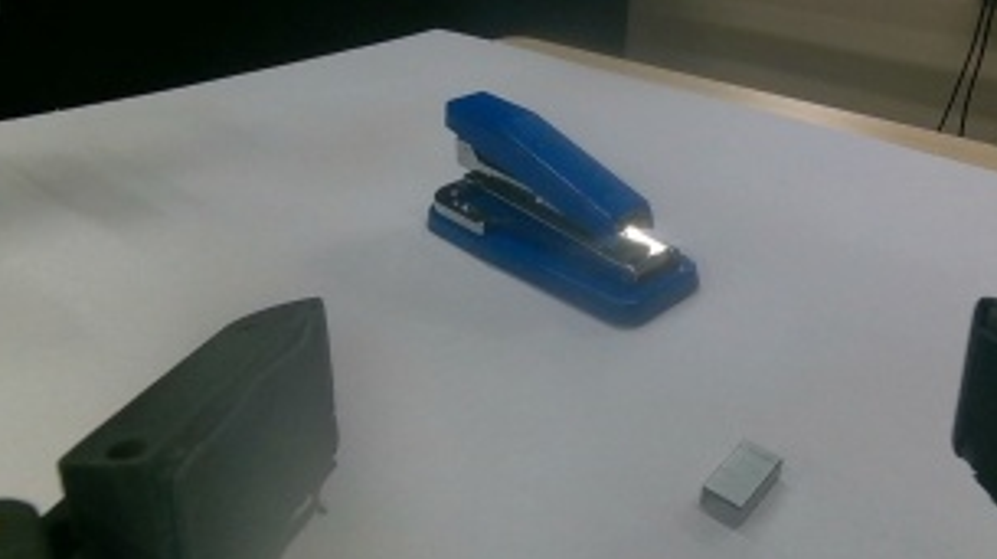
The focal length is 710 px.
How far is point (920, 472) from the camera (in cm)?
20.8
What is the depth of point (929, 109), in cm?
143.2
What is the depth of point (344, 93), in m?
0.532
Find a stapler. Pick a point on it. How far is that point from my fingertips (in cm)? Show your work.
Where the fingertips would meet: pixel (633, 325), depth ≈ 11.2 cm
Stapler: pixel (537, 210), depth ≈ 30.7 cm
Forward = object depth - fingertip depth = 30.7 - 11.2 = 19.5 cm
Right of the fingertips ≈ -2.6 cm
Down from the fingertips ≈ -3.8 cm
Distance = sqrt(forward^2 + right^2 + down^2) = sqrt(19.5^2 + (-2.6)^2 + (-3.8)^2) = 20.0 cm
